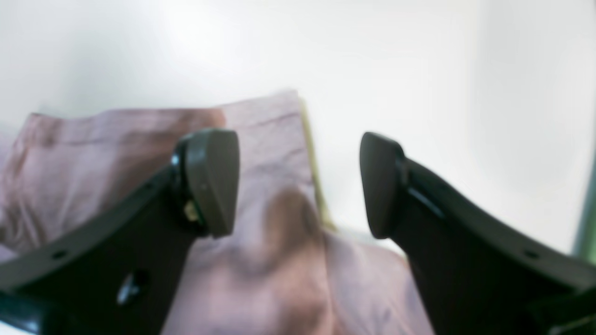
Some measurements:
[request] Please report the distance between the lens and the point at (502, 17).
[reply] I'd estimate 158 mm.
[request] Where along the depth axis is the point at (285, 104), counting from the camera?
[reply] Depth: 162 mm.
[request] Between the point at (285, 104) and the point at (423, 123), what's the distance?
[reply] ~87 mm
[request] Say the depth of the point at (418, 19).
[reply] The depth is 161 mm.
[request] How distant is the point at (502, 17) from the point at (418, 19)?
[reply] It comes to 51 mm.
